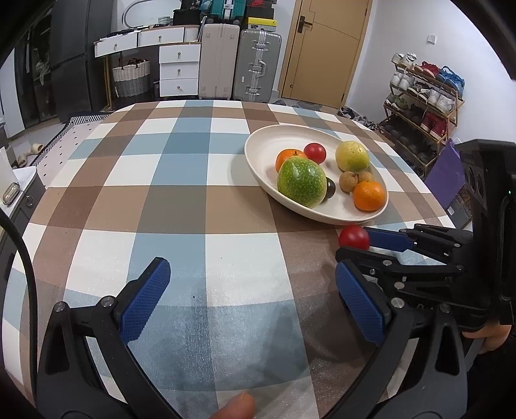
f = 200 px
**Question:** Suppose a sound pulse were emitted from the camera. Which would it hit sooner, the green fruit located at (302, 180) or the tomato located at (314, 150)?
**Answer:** the green fruit

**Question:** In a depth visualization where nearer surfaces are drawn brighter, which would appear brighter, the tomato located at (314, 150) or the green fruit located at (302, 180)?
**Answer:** the green fruit

